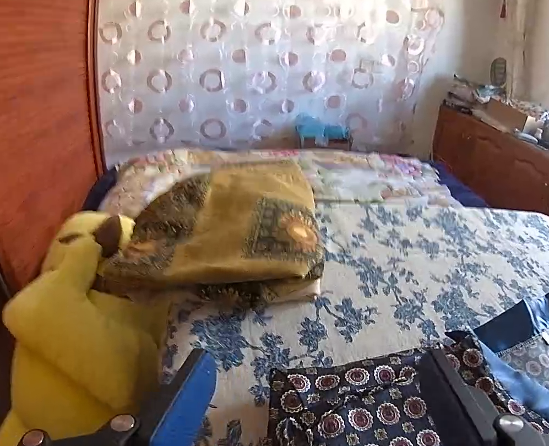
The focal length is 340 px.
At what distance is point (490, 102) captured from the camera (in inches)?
71.20

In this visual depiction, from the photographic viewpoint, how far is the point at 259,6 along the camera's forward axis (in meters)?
1.79

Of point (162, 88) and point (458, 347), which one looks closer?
point (458, 347)

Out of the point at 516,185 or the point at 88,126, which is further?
the point at 516,185

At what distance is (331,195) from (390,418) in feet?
3.42

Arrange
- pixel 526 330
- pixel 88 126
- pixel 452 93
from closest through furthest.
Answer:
pixel 526 330, pixel 88 126, pixel 452 93

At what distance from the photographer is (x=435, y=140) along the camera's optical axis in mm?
2330

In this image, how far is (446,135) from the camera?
7.224 ft

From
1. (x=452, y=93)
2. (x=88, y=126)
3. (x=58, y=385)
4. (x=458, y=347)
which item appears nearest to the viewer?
(x=458, y=347)

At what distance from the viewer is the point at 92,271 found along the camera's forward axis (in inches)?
16.22

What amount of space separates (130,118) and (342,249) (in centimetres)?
205.7

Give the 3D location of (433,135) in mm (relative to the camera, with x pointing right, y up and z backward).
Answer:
(1175, 697, -2331)

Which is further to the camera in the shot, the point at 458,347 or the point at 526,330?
the point at 526,330

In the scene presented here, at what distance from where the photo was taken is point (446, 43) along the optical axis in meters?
1.99

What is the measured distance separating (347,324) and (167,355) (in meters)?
0.15

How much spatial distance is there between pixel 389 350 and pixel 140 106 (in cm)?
216.6

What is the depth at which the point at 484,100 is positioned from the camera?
6.072 feet

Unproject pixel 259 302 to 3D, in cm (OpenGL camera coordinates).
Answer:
(-1.3, -6.7, -28.5)

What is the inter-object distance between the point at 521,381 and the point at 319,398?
6.18 inches

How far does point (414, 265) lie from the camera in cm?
36.1

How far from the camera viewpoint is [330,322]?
0.930 ft

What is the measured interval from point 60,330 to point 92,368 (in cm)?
5.7

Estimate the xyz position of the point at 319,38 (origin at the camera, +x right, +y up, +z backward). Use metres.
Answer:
(0.246, 1.190, -1.946)
